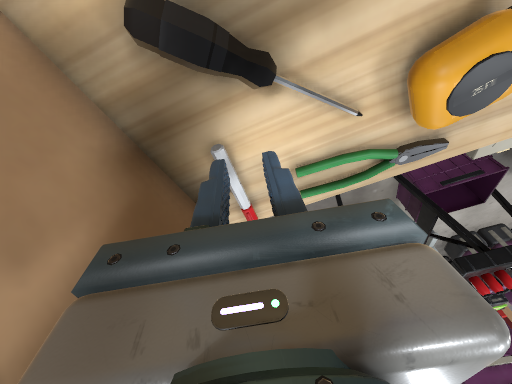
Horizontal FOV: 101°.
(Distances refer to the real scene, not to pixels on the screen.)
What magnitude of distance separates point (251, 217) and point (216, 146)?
11.8 cm

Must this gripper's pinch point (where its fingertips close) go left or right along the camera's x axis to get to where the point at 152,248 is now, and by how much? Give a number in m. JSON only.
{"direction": "left", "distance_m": 0.028}

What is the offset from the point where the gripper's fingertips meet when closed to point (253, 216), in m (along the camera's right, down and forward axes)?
(0.005, 0.054, 0.132)

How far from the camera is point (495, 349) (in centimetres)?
4.2

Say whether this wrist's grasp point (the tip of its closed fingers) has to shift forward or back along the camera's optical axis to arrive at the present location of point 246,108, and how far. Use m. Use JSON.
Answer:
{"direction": "forward", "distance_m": 0.032}

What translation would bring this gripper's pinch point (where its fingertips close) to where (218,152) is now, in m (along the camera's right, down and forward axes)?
(-0.029, -0.020, 0.047)

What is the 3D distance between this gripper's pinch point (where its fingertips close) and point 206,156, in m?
0.08

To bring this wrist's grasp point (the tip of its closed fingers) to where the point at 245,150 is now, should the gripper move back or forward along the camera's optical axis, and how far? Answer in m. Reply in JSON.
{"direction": "forward", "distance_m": 0.066}

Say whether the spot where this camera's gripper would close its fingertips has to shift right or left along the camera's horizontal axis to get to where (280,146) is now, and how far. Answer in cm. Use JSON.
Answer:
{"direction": "right", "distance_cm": 3.5}

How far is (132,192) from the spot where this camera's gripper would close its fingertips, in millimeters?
102

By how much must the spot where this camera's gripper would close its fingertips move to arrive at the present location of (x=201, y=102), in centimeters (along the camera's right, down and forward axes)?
(-4.0, -6.0, 2.3)

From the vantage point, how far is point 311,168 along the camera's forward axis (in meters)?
0.25

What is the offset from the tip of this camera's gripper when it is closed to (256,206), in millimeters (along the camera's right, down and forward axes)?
(9, 40, 139)

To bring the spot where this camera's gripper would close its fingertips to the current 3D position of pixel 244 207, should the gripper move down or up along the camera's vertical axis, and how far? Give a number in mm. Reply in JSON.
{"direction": "down", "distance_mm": 40}

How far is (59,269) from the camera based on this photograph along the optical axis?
113 millimetres

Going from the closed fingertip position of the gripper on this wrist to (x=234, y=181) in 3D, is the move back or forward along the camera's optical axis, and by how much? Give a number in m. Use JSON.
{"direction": "forward", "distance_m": 0.078}

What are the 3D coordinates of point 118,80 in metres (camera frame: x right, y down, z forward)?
(-0.109, -0.088, 0.166)

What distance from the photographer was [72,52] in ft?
0.49
